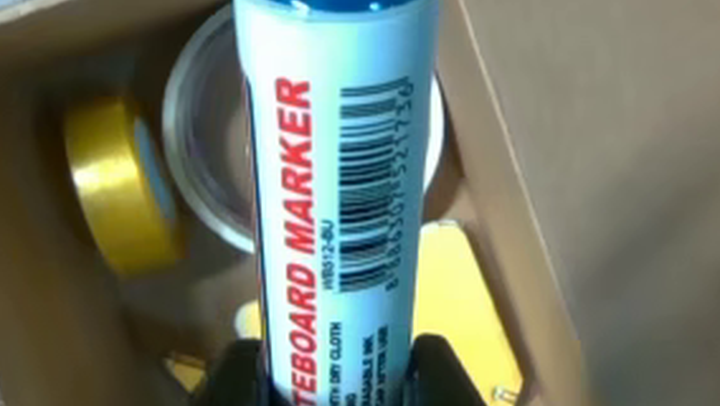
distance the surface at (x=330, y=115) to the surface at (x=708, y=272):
0.171m
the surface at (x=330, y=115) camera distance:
0.060m
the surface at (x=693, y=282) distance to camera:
0.204m
